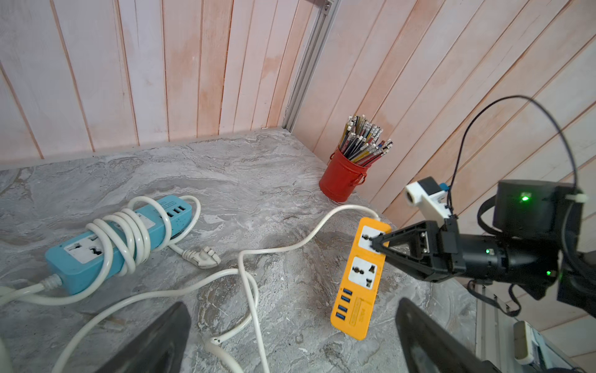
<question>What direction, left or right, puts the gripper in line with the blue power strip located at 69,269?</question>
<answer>left</answer>
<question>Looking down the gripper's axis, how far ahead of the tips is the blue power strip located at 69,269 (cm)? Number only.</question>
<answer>9.1</answer>
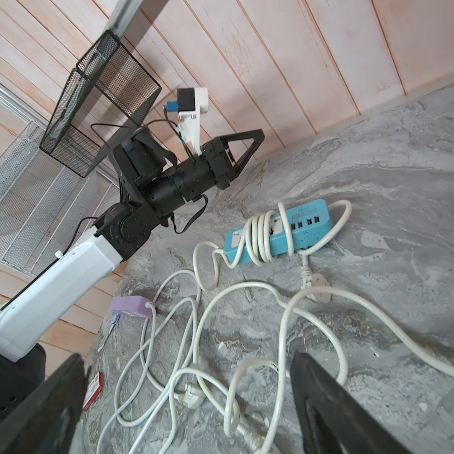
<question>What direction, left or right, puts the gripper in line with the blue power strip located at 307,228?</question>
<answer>right</answer>
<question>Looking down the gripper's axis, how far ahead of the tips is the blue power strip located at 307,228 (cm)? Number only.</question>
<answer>24.4</answer>
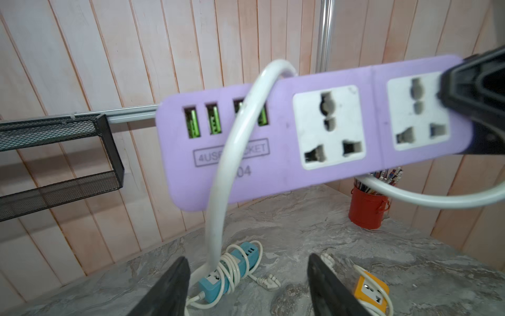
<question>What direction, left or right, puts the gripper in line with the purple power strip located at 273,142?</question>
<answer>right</answer>
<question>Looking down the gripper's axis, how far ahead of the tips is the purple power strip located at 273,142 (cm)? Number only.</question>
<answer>1.3</answer>
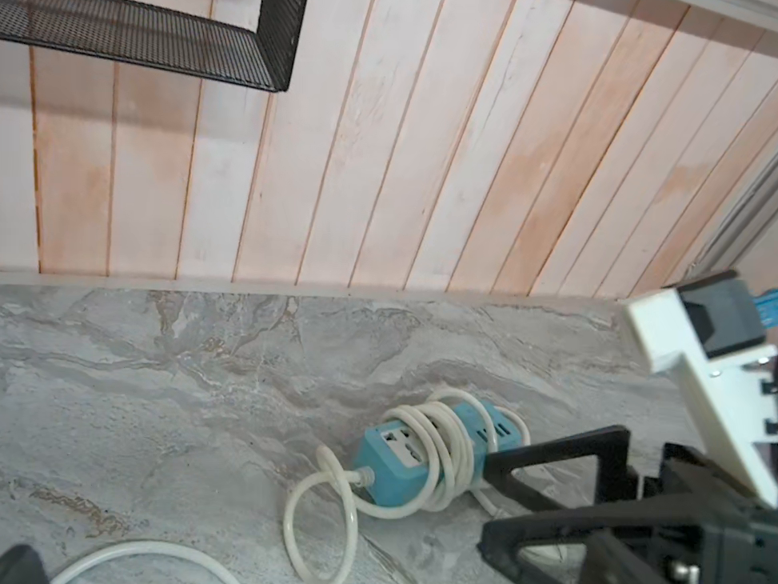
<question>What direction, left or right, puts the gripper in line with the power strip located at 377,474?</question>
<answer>right</answer>
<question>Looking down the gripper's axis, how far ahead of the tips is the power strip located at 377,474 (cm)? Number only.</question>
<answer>22.1</answer>
